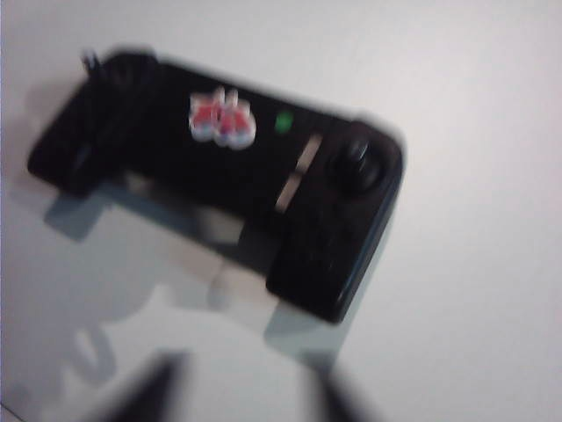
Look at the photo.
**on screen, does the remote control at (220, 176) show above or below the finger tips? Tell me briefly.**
In the image, the remote control at (220, 176) is above the finger tips.

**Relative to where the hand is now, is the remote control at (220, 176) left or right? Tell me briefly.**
I'd say left.

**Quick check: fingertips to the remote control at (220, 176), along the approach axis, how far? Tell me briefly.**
136 mm forward.

